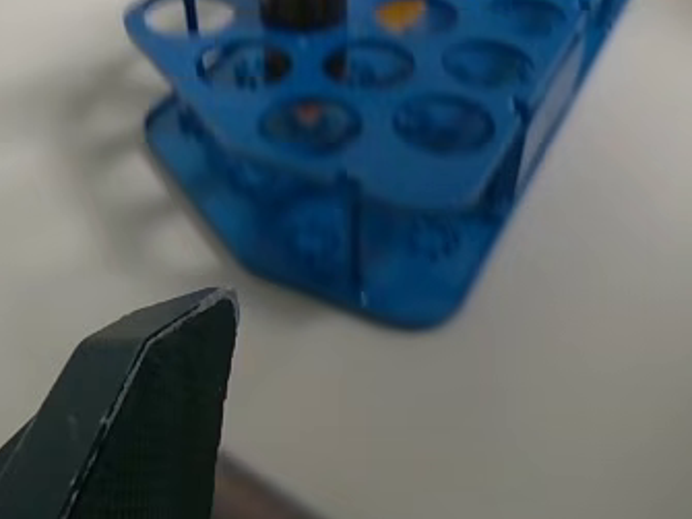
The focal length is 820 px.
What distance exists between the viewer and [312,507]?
18.8 centimetres

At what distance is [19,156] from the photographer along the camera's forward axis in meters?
0.278

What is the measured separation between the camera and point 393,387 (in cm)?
21.3

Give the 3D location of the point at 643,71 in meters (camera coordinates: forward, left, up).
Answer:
(0.328, -0.123, 0.078)

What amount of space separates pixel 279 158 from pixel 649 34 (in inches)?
8.37

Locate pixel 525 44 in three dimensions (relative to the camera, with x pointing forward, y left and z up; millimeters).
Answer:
(252, -56, 68)

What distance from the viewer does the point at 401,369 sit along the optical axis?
21.8 cm

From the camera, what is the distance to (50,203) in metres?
0.261

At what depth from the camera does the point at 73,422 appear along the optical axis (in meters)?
0.069

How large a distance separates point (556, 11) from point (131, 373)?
0.239 metres

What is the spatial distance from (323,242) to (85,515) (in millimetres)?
176

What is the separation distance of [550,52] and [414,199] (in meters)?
0.084

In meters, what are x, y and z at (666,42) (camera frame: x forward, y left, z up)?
(0.344, -0.139, 0.095)

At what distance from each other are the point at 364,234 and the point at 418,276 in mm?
20

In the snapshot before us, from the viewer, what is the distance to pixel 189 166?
10.31 inches

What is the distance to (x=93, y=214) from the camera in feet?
0.846

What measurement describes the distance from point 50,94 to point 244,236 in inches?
4.36

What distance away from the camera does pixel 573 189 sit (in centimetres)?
27.4
